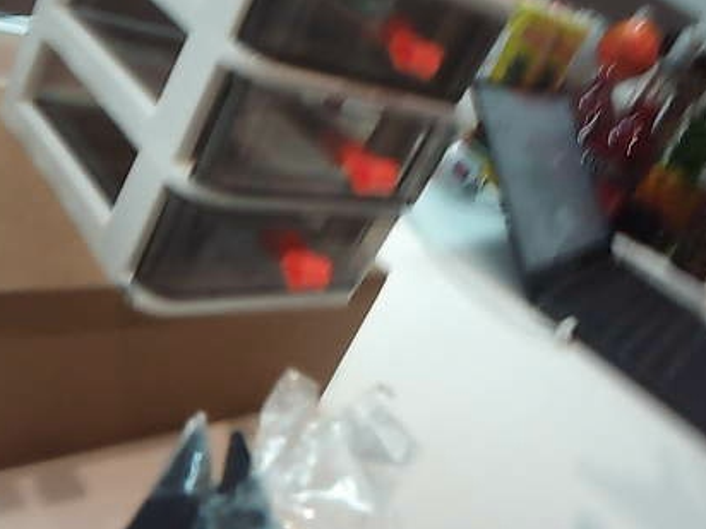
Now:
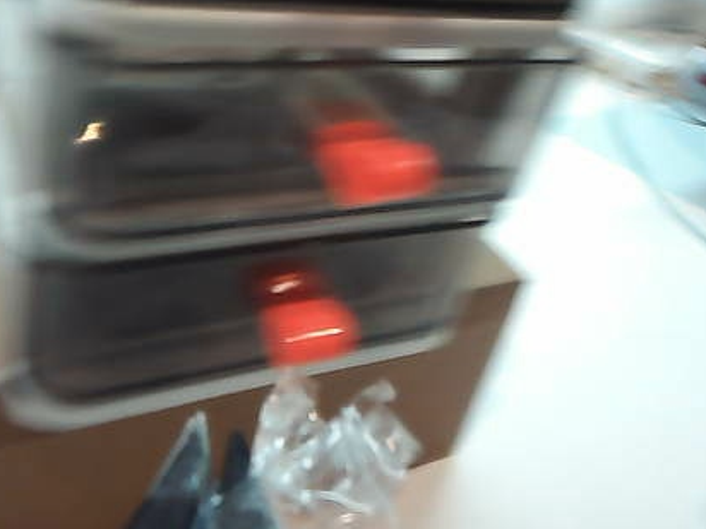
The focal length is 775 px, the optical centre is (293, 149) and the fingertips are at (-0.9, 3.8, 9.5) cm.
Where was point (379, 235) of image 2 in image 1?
[344, 220]
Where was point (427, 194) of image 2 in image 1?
[390, 193]
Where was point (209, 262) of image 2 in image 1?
[267, 218]
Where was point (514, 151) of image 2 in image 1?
[415, 180]
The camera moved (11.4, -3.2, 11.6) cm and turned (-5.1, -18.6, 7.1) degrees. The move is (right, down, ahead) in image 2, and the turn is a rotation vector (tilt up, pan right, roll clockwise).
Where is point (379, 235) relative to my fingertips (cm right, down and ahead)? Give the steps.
Same point in image 1: (344, 220)
Lens distortion: small
Without the rotation = (344, 220) rotated by (5.1, 18.6, -7.1) degrees = (616, 129)
Disparity in x = 616 − 379 = 237 px
Pixels from centre = 616 − 293 = 323 px
Depth = (focal length × move right − pixels from centre × move ahead) ÷ disparity = (775 × 11.4 − 323 × 11.6) ÷ 237 = (8835 − 3746.8) ÷ 237 = 5088.2 ÷ 237 = 21.5 cm
Right of the camera = (x − centre x) × depth ÷ focal length = (379 − 293) × 21.5 ÷ 775 = 2.4 cm
Down from the camera = (y − centre y) × depth ÷ focal length = (235 − 149) × 21.5 ÷ 775 = 2.4 cm
Offset = (right, down, depth) − fingertips = (2.4, 2.4, 21.5) − (-0.9, 3.8, 9.5) = (3.3, -1.4, 12.0) cm
Between the fingers? no
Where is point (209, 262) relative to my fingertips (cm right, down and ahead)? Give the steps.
Same point in image 1: (267, 218)
Lens distortion: small
Without the rotation = (267, 218) rotated by (5.1, 18.6, -7.1) degrees = (529, 137)
Disparity in x = 529 − 209 = 320 px
Pixels from centre = 529 − 293 = 236 px
Depth = (focal length × move right − pixels from centre × move ahead) ÷ disparity = (775 × 11.4 − 236 × 11.6) ÷ 320 = (8835 − 2737.6) ÷ 320 = 6097.4 ÷ 320 = 19.1 cm
Right of the camera = (x − centre x) × depth ÷ focal length = (209 − 293) × 19.1 ÷ 775 = -2.1 cm
Down from the camera = (y − centre y) × depth ÷ focal length = (262 − 149) × 19.1 ÷ 775 = 2.8 cm
Offset = (right, down, depth) − fingertips = (-2.1, 2.8, 19.1) − (-0.9, 3.8, 9.5) = (-1.2, -1.0, 9.6) cm
Between the fingers? no
